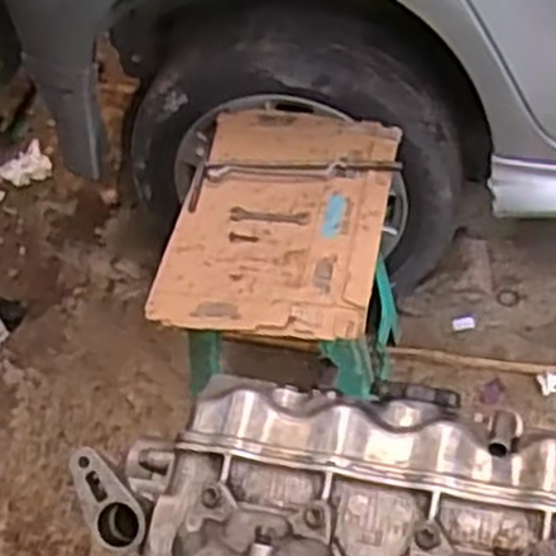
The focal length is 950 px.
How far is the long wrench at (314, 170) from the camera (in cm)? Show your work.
Opposite edges: (203, 171), (401, 168)
Actual span across the line of sight: about 29.2 cm
Span in pixels = sqrt((401 - 203)^2 + (171 - 168)^2) = 198 px
Distance from the camera = focal length * actual span / span in pixels = 950 * 29.2 / 198 = 140.1 cm
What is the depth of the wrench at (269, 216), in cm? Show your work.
Opposite edges: (230, 214), (309, 218)
Actual span across the line of sight: about 11.2 cm
Span in pixels = sqrt((309 - 230)^2 + (218 - 214)^2) = 79 px
Distance from the camera = focal length * actual span / span in pixels = 950 * 11.2 / 79 = 134.7 cm
